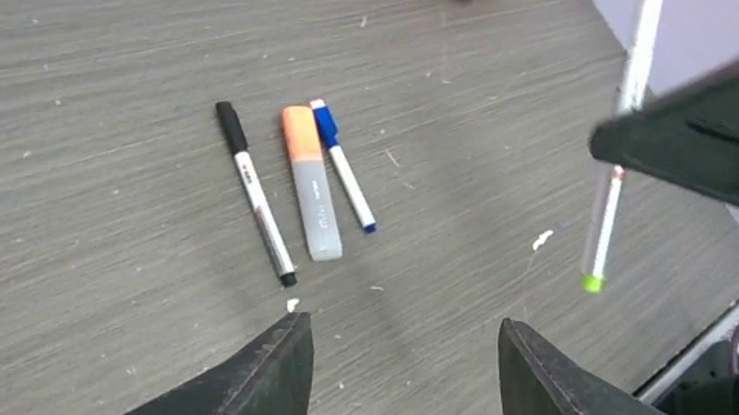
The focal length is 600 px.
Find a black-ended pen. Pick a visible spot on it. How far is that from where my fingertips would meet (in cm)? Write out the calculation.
Where the fingertips would meet: at (403, 329), depth ~ 14.9 cm
Black-ended pen: at (229, 120), depth ~ 42.1 cm
Forward = object depth - fingertip depth = 42.1 - 14.9 = 27.2 cm
Right of the fingertips ~ -12.6 cm
Down from the fingertips ~ -11.5 cm
Straight-line distance = sqrt(forward**2 + right**2 + down**2) = sqrt(27.2**2 + (-12.6)**2 + (-11.5)**2) = 32.1 cm
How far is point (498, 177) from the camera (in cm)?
53.0
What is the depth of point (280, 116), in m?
0.45
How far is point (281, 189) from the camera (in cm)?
42.9
